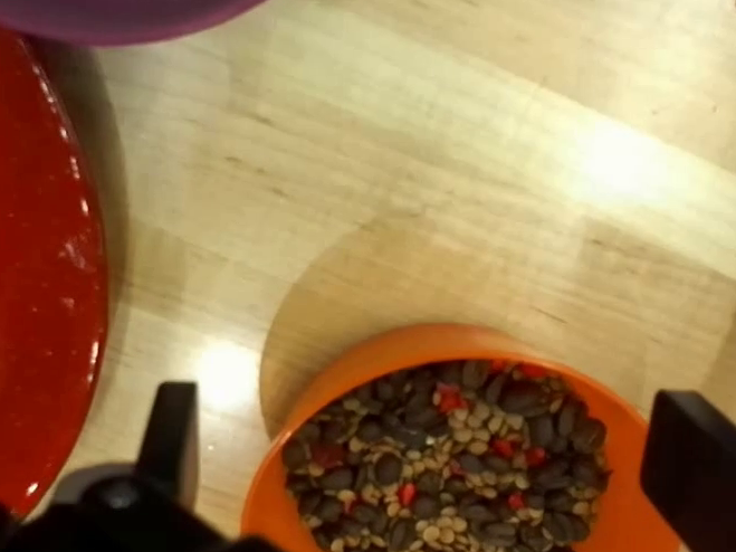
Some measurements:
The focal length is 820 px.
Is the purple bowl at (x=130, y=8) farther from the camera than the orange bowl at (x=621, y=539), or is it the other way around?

The orange bowl is further away.

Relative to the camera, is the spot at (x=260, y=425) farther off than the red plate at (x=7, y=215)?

yep

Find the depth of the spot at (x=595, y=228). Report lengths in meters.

Depth: 0.250 meters.

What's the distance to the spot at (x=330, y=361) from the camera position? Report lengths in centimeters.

Somewhere near 25.9 centimeters.

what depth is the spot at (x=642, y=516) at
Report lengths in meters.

0.243 meters.

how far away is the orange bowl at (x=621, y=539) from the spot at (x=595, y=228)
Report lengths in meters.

Best guess: 0.092 meters.

